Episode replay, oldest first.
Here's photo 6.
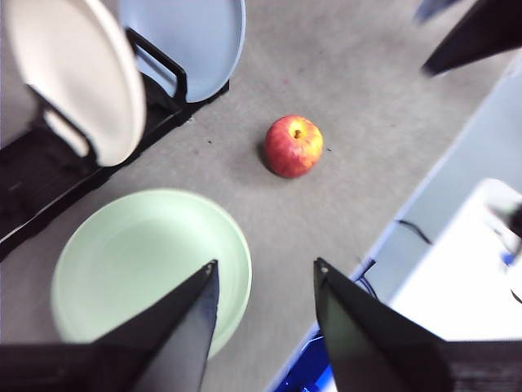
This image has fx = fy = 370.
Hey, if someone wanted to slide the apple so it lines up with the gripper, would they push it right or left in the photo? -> Left
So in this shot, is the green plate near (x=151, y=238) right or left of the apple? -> Left
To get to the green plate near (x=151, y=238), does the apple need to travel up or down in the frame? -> Down
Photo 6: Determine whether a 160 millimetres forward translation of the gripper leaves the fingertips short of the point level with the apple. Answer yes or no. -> Yes
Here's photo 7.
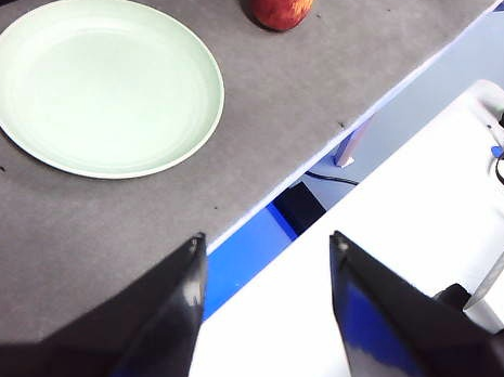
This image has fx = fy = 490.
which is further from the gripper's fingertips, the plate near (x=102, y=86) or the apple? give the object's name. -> The apple
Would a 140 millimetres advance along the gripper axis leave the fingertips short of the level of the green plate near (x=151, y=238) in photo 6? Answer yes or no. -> Yes
